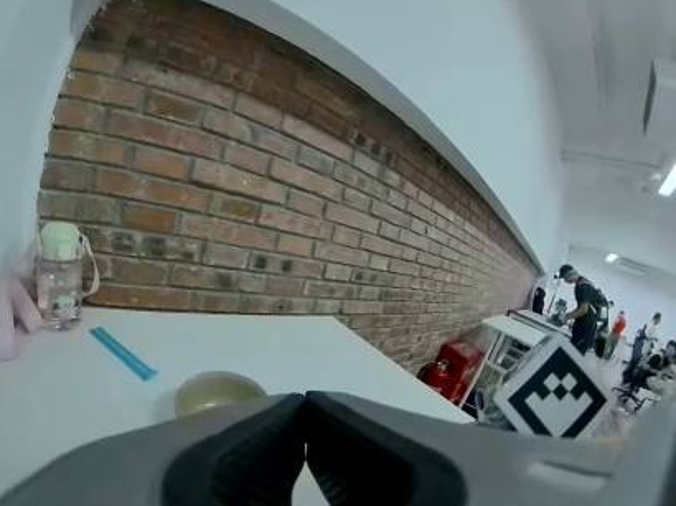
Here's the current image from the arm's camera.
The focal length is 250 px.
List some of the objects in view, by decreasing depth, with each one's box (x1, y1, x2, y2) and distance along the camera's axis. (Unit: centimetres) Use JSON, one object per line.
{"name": "red box", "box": [437, 341, 485, 405], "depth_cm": 140.0}
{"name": "blue strip", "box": [91, 326, 158, 381], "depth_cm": 33.4}
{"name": "beige bowl", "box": [175, 372, 267, 419], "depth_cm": 30.8}

